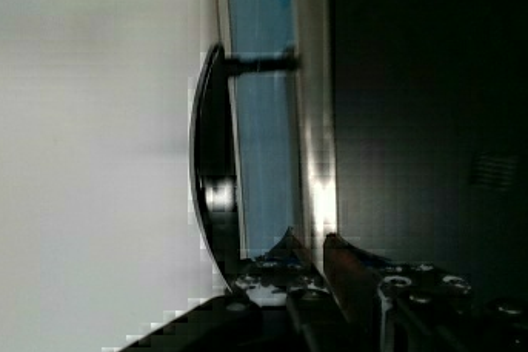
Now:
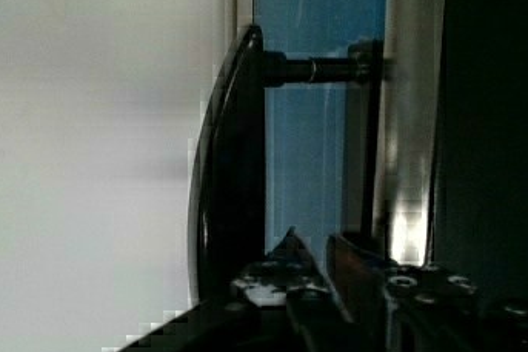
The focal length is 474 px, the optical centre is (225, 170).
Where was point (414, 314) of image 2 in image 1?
on the gripper
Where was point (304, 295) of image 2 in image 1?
on the gripper
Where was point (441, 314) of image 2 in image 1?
on the gripper
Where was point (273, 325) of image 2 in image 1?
on the gripper
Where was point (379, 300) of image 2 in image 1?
on the gripper
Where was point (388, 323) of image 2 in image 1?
on the gripper
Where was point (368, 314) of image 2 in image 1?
on the gripper
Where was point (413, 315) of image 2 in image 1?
on the gripper
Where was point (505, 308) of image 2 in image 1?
on the gripper
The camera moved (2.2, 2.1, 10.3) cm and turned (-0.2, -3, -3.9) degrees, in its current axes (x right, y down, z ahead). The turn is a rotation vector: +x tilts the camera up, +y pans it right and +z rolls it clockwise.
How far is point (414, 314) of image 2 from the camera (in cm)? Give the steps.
Match in image 1: it moves with the camera, so can't triangulate
Depth by eye ≈ 10.5 cm
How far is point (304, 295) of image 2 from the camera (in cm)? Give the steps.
Match in image 1: it moves with the camera, so can't triangulate
Depth by eye ≈ 11.3 cm
